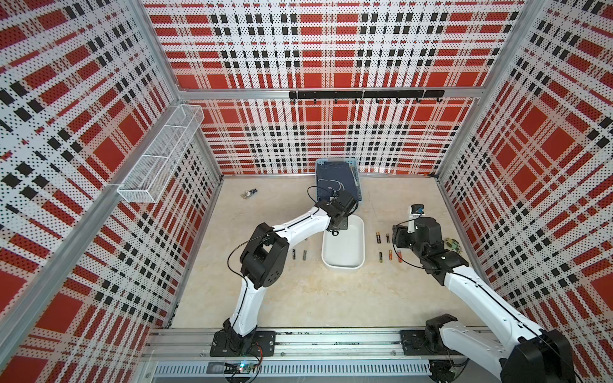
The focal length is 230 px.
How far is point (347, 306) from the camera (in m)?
0.841
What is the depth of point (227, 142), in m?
1.127
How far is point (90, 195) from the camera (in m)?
0.578
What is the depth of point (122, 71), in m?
0.671
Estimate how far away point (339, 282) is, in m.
0.882
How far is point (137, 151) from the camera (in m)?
0.713
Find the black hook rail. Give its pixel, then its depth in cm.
(419, 93), 90.1 cm
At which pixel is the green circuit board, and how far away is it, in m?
(240, 367), 0.703 m
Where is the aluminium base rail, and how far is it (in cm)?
(299, 356), 73.3 cm
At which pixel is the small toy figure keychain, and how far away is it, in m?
(245, 195), 1.130 m
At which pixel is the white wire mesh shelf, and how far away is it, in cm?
(148, 178), 70.7 cm
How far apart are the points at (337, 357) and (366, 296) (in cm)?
21.8
